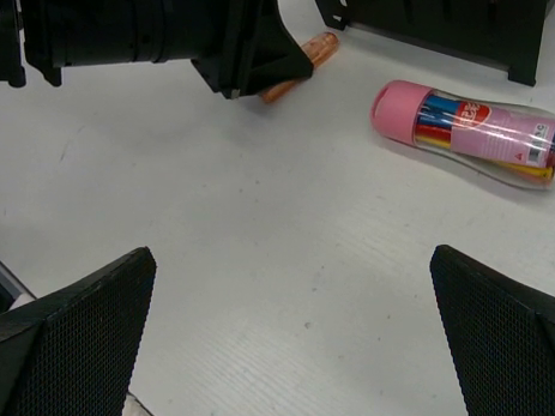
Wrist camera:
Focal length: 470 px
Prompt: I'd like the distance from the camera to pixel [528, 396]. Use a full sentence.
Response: Relative to the camera, pixel [528, 396] sits at a depth of 8.7 cm.

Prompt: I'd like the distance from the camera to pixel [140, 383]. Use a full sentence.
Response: Relative to the camera, pixel [140, 383] sits at a depth of 36.1 cm.

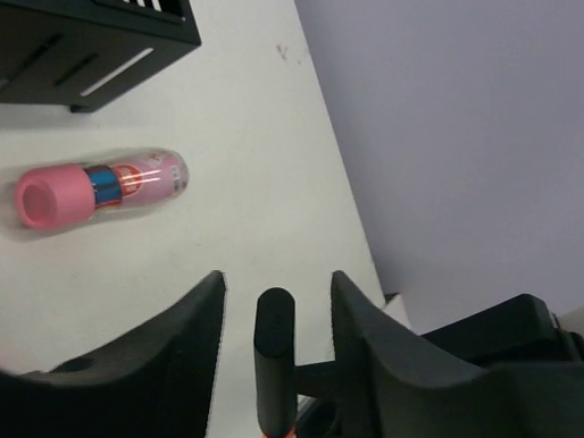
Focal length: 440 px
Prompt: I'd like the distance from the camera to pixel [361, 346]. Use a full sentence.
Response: Relative to the camera, pixel [361, 346] sits at a depth of 9.4 cm.

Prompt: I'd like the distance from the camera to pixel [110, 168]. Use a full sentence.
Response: Relative to the camera, pixel [110, 168] sits at a depth of 32.4 cm.

